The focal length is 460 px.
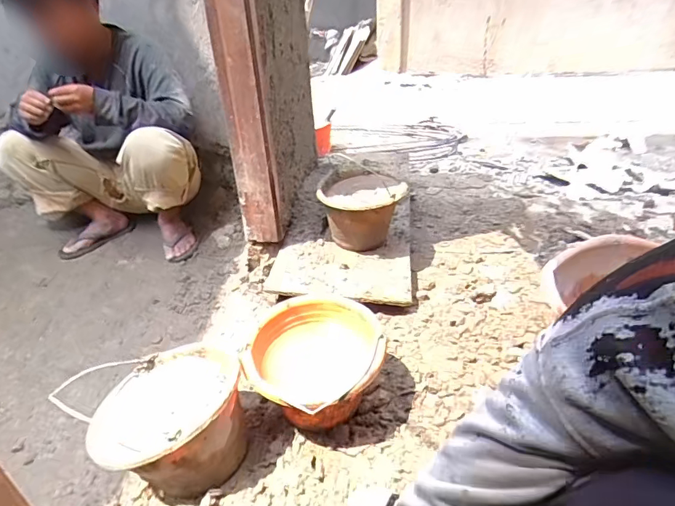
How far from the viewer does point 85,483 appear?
0.802 m

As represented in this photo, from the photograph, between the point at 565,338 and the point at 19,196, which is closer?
the point at 565,338

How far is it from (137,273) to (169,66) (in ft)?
2.036

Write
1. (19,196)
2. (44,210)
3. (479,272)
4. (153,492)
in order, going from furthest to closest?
(19,196) → (44,210) → (479,272) → (153,492)

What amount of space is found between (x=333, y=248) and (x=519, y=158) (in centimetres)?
124.9

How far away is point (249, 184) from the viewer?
116.5cm

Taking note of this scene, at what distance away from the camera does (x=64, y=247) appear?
149.3cm

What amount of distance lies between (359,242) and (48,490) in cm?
84.0

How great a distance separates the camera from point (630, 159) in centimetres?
192.1

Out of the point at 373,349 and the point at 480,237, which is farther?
the point at 480,237

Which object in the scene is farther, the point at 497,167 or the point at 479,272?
the point at 497,167

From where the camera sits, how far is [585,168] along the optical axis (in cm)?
188.0

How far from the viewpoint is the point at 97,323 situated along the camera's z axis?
120.2 cm

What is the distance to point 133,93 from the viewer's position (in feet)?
4.375

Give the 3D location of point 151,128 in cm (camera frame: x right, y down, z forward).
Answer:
(-49.6, -33.0, 121.4)

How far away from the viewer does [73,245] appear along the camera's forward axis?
148.1 centimetres

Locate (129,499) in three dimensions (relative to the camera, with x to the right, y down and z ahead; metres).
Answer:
(-0.348, 0.411, 0.761)

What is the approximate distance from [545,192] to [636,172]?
43.9cm

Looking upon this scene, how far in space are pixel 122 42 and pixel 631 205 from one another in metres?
1.660

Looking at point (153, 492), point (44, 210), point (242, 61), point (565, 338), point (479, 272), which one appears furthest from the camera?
point (44, 210)

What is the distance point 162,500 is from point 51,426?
13.32 inches

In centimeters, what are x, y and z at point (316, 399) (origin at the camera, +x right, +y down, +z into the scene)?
(-3.3, 22.7, 70.6)

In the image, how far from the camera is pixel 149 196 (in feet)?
4.252
